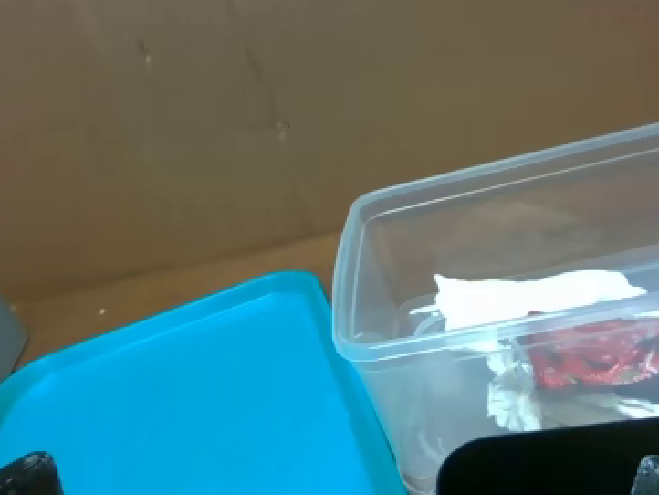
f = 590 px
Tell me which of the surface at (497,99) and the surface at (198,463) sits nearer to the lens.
surface at (198,463)
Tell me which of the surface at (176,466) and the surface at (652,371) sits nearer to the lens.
surface at (652,371)
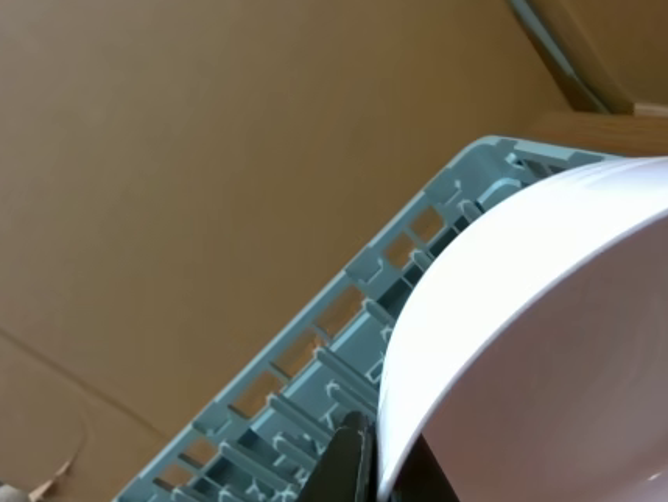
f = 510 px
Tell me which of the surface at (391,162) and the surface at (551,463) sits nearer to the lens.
surface at (551,463)
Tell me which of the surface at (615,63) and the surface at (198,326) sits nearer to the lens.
surface at (615,63)
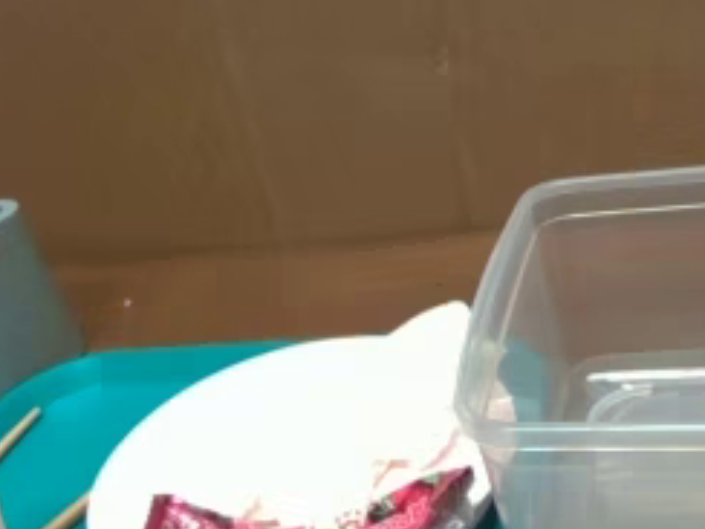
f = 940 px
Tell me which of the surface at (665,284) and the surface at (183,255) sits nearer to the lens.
surface at (665,284)
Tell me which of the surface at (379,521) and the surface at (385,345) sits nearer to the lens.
surface at (379,521)
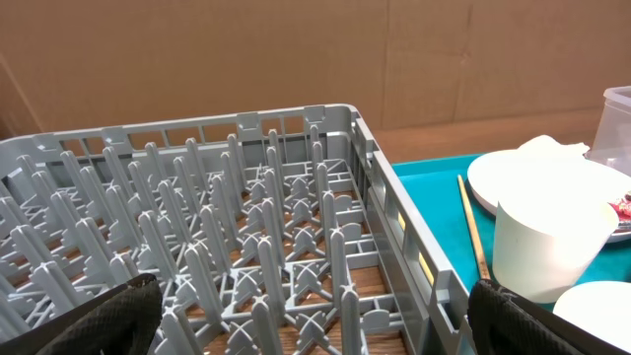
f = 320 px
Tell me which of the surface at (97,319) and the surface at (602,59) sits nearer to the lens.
surface at (97,319)
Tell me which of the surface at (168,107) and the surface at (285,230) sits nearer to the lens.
surface at (285,230)
